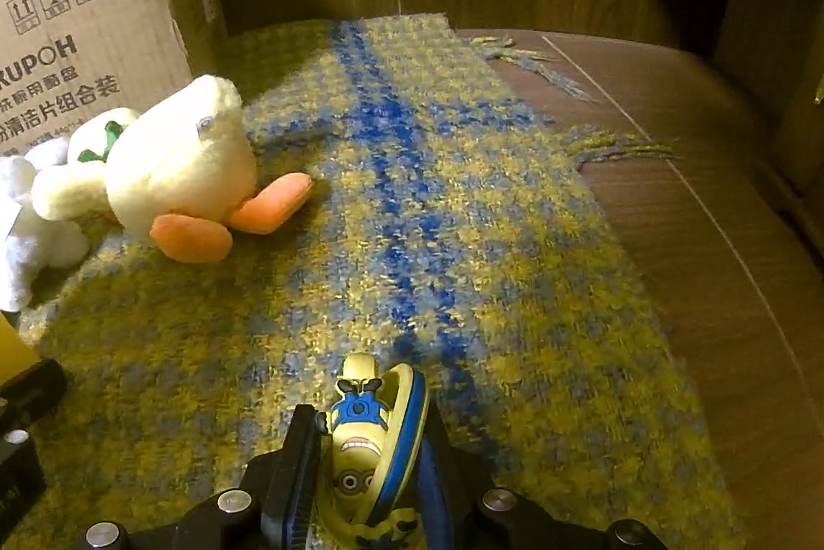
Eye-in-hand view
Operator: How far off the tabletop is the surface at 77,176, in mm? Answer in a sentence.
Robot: Its height is 57 mm.
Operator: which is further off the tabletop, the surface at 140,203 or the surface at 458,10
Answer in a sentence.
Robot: The surface at 140,203 is higher.
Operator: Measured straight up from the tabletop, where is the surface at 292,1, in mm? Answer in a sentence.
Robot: Its height is 38 mm.
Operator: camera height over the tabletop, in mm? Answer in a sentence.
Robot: The camera is at 140 mm.
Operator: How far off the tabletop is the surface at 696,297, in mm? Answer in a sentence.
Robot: Its height is 0 mm.
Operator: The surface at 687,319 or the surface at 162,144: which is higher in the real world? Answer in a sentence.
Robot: The surface at 162,144 is higher.
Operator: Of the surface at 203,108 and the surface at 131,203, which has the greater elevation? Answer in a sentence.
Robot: It's the surface at 203,108.
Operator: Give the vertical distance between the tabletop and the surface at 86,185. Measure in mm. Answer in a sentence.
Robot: It's 53 mm up.
